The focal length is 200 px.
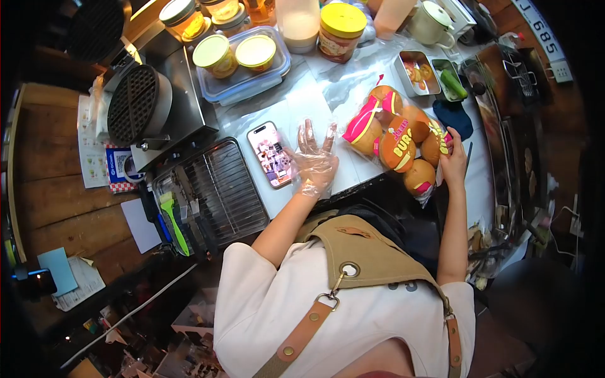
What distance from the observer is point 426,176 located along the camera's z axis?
39.7 centimetres

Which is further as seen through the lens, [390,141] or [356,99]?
[356,99]

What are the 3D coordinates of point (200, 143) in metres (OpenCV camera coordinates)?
(-0.233, -0.106, 0.420)

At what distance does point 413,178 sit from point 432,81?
29.6cm

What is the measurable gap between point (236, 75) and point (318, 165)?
0.29m

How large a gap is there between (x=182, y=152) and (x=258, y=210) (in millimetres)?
246

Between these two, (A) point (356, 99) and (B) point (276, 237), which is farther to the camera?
(A) point (356, 99)

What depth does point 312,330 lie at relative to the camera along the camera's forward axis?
0.508 feet

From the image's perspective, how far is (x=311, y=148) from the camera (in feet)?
1.21

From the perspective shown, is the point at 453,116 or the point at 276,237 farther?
the point at 453,116

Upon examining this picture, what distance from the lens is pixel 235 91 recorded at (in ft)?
1.24

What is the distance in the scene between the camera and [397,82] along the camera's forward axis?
42.8 cm

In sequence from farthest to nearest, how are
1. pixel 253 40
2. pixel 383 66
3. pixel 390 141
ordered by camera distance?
pixel 383 66, pixel 390 141, pixel 253 40

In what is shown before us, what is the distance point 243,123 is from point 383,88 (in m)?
0.35

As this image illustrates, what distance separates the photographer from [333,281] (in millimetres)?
202

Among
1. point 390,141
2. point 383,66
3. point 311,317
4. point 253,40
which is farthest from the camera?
point 383,66

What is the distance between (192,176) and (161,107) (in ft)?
0.79

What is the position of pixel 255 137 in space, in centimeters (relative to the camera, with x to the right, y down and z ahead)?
(-9.9, -11.7, 44.7)

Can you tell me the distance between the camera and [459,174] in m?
0.29

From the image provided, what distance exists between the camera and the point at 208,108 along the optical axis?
1.450ft

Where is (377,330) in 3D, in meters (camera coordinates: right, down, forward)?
(0.085, 0.153, 0.152)

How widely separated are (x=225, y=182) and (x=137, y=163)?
0.835ft

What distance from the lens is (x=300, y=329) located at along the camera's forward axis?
15.6 centimetres
